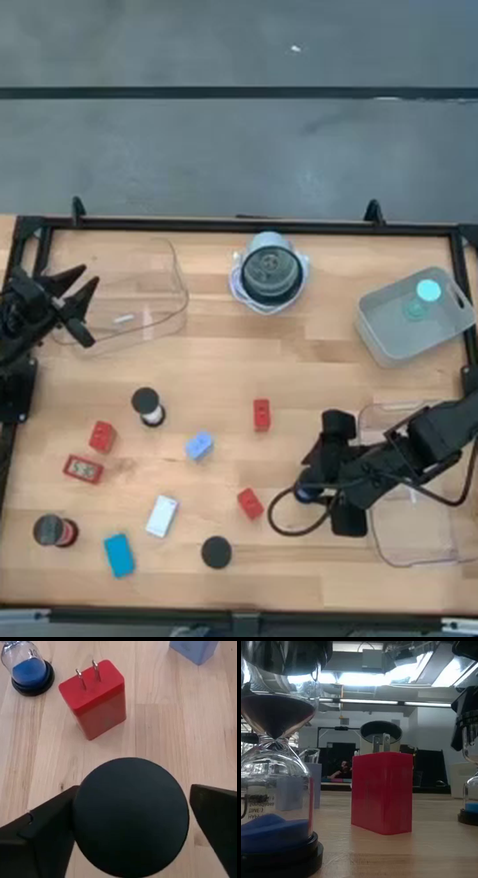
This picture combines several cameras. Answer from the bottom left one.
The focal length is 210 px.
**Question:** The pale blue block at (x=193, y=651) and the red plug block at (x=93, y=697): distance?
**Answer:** 13.0cm

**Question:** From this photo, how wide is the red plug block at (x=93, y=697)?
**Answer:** 4.5cm

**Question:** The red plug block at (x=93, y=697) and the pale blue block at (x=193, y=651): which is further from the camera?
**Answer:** the pale blue block

